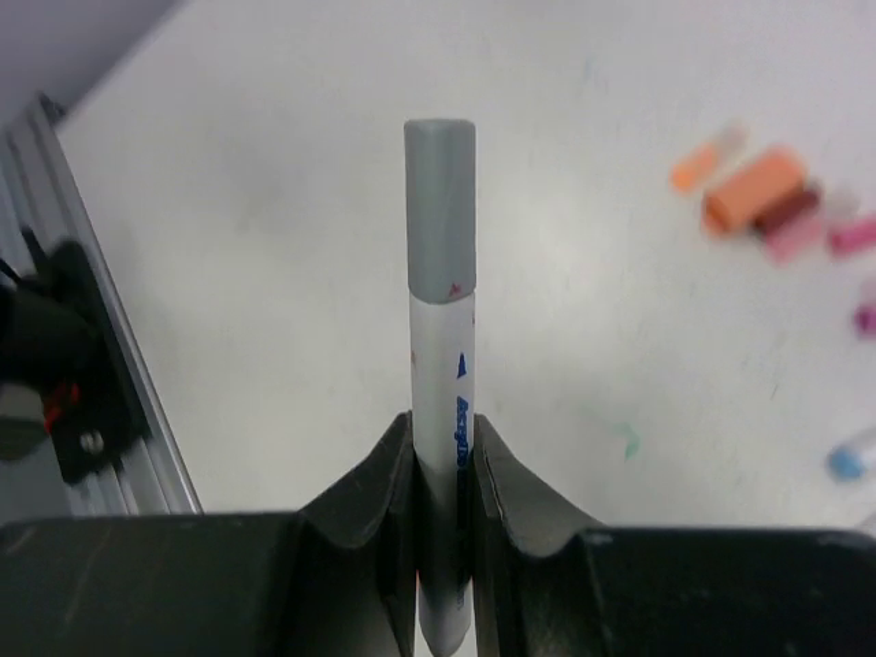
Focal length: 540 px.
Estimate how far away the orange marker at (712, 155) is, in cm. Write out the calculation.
Actual size ≈ 4.8 cm
Edge pixels: (672, 185), (745, 131)
Size in pixels = √((745 − 672)² + (185 − 131)²) = 91 px
Depth = focal length × actual size / size in pixels = 540 × 4.8 / 91 = 28.5 cm
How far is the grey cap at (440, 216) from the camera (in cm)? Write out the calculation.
Actual size ≈ 3.0 cm
Edge pixels: (439, 119), (441, 303)
Size in pixels = √((441 − 439)² + (303 − 119)²) = 184 px
Depth = focal length × actual size / size in pixels = 540 × 3.0 / 184 = 8.8 cm
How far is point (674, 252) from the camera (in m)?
0.28
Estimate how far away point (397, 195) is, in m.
0.36
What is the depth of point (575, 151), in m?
0.32
